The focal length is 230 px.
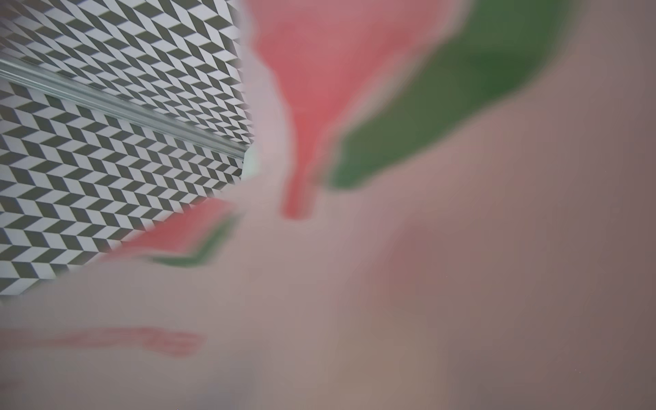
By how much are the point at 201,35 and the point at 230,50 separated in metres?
0.039

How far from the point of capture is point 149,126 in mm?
526

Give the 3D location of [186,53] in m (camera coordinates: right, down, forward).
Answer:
(-0.241, -0.229, 0.363)

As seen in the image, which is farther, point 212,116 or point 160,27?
point 212,116

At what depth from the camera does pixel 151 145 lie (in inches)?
21.95

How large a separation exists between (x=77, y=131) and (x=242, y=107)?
352 millimetres

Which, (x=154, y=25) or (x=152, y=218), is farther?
(x=152, y=218)

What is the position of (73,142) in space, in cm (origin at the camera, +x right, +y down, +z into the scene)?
(-56.0, -12.9, 48.5)

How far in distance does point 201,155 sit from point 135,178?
0.151 meters

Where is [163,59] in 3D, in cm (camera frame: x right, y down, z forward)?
(-28.6, -22.6, 37.4)

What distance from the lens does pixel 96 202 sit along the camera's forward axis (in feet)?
1.615

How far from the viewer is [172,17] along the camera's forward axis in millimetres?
314

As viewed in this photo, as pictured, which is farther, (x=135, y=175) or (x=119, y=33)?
(x=135, y=175)

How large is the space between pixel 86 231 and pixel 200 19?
1.543ft

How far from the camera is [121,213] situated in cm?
51.4

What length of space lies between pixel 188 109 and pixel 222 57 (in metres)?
0.177

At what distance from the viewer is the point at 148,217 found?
1.782 ft

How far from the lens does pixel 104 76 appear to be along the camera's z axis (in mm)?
403

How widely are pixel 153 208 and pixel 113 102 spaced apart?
221 millimetres

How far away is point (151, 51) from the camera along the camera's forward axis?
35.9 centimetres

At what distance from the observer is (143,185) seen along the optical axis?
547mm
